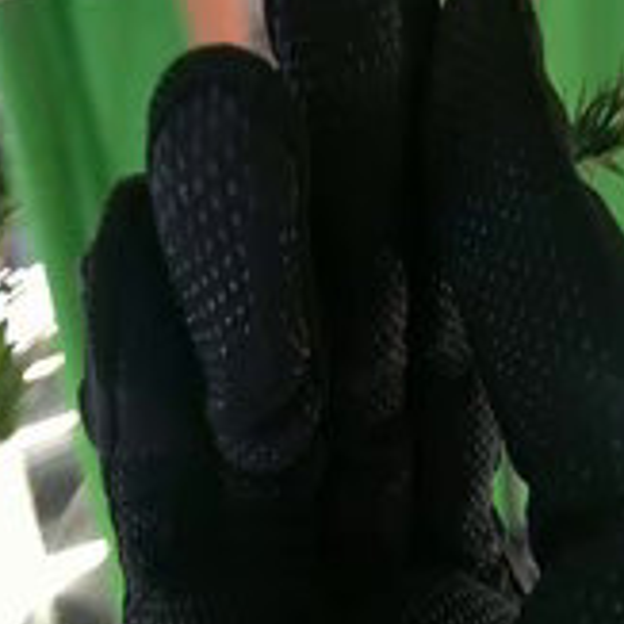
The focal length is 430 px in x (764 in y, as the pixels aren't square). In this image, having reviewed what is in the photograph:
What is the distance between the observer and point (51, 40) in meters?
1.257

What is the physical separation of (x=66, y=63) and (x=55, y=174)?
19.1cm

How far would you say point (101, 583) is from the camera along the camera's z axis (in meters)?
2.820

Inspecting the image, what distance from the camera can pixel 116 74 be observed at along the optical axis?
4.268ft

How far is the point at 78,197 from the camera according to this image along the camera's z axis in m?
1.327

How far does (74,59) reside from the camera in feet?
4.255

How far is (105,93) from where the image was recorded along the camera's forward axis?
1.304m

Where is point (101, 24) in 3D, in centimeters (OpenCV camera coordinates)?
(-62.5, -47.9, 128.1)

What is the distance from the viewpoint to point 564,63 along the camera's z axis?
132.5 cm

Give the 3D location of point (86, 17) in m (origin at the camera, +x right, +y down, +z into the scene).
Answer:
(-0.668, -0.490, 1.275)

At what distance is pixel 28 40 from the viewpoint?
3.998ft

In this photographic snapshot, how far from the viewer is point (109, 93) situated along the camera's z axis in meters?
1.304

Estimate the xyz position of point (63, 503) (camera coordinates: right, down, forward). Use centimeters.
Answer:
(-163.5, 70.9, 283.0)
